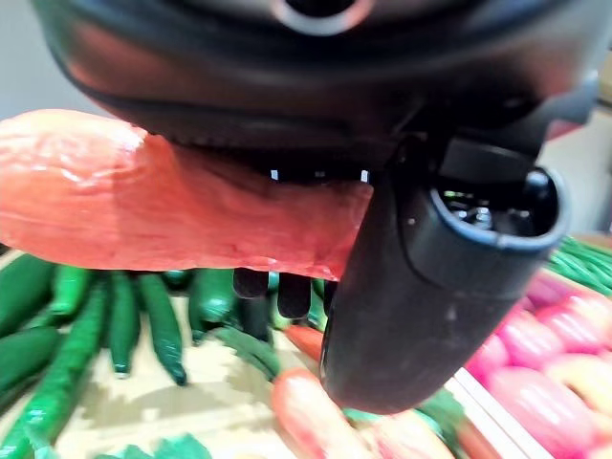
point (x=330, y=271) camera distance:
10.0 cm
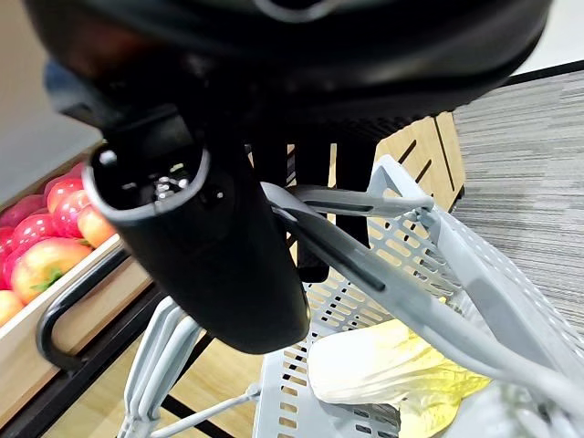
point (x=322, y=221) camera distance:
8.5 cm
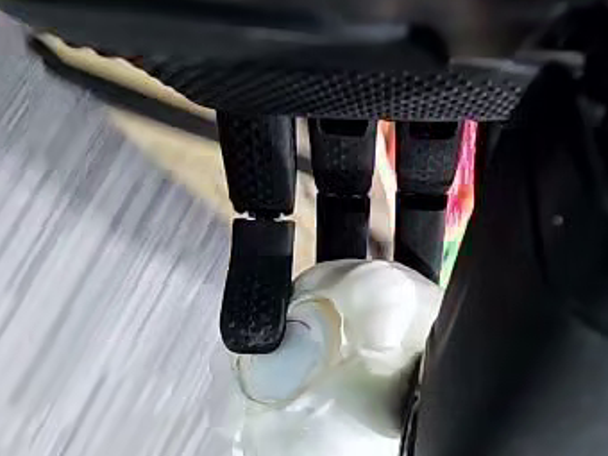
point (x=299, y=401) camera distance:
13.5 cm
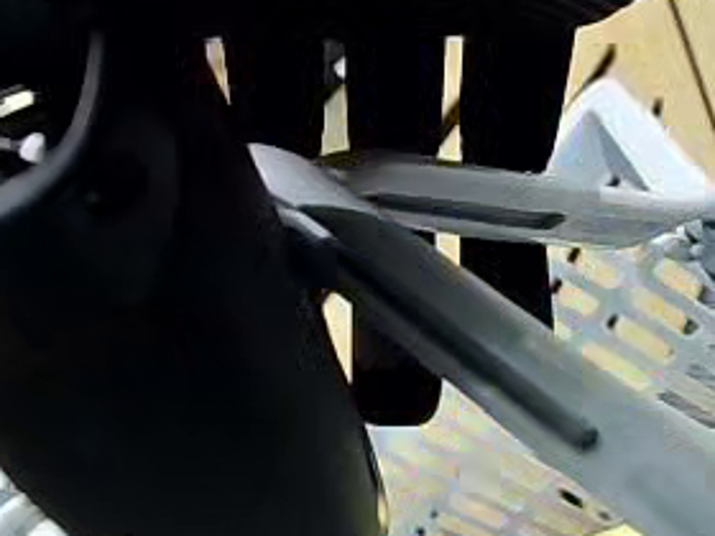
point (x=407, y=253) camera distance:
8.3 cm
